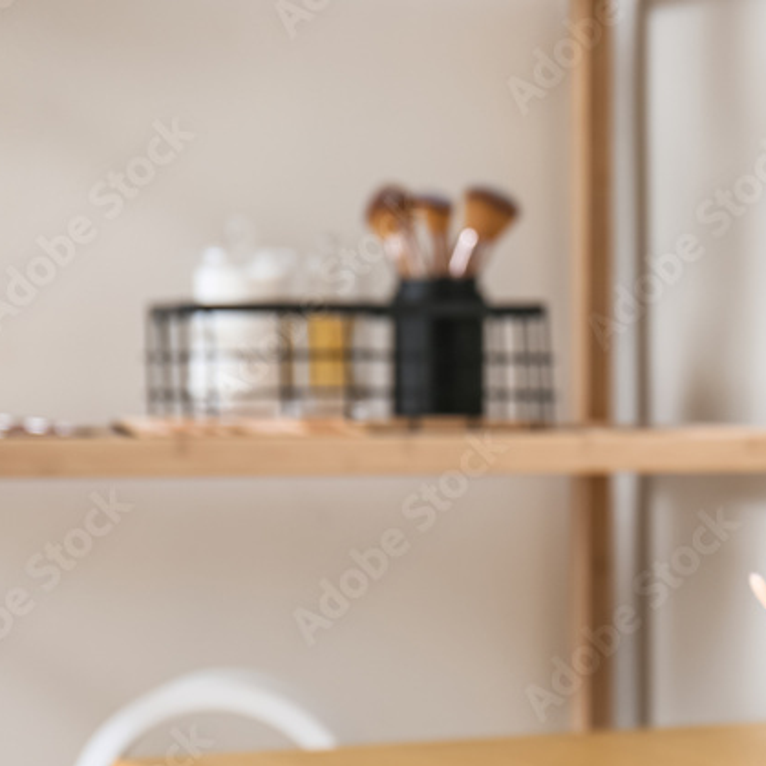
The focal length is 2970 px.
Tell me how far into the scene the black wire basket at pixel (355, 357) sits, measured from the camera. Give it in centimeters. Estimated at 187.8 centimeters.
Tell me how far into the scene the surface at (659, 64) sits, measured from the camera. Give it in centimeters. Estimated at 207.4 centimeters.
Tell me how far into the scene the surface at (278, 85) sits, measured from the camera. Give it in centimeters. Estimated at 197.9 centimeters.
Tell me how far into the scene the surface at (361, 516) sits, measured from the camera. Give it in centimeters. Estimated at 202.5 centimeters.
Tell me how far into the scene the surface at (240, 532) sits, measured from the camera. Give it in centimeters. Estimated at 197.2 centimeters.
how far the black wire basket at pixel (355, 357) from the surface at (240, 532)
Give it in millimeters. It comes to 170 millimeters.
